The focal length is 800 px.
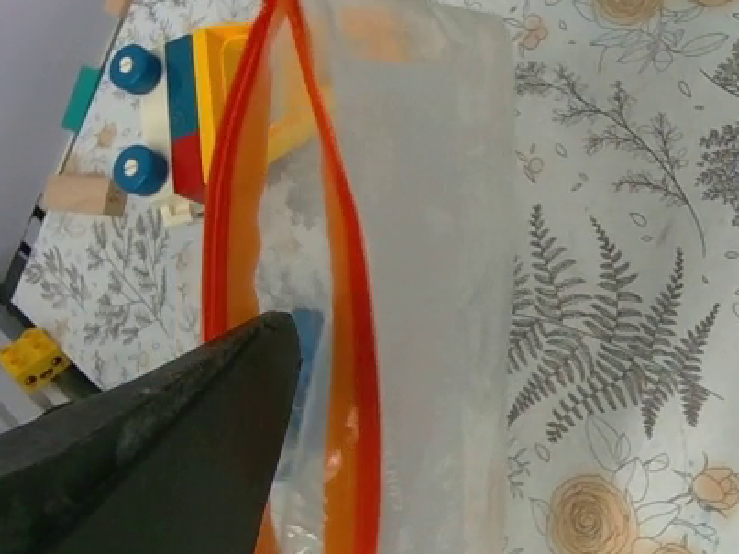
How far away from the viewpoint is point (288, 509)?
16.8 centimetres

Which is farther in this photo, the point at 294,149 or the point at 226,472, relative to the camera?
the point at 294,149

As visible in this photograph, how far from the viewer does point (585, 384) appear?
332 millimetres

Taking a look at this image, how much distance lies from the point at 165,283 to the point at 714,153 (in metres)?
0.35

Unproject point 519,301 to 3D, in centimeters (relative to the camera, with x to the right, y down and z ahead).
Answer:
(6.9, 1.1, 35.8)

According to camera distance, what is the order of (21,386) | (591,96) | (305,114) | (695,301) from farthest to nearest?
(21,386), (591,96), (695,301), (305,114)

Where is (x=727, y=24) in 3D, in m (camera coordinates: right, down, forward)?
(0.150, -0.106, 0.308)

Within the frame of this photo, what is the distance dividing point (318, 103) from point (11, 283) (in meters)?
0.59

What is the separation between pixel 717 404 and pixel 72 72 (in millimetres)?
582

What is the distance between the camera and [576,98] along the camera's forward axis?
0.35 metres

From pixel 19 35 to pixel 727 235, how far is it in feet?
1.84

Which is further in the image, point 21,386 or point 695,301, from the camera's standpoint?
point 21,386

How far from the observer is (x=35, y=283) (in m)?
0.62

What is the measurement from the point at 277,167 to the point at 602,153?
23.0 cm

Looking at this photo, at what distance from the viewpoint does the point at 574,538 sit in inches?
12.91

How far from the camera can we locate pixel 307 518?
0.17 meters

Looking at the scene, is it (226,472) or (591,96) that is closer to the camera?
(226,472)

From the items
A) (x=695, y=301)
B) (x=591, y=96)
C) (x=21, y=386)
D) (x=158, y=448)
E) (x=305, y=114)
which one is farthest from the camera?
(x=21, y=386)

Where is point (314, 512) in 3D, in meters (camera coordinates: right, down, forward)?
(-0.010, 0.048, 0.169)

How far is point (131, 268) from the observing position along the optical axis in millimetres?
552

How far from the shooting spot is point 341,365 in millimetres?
158

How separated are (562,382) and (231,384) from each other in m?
0.24

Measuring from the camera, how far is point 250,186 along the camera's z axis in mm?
145
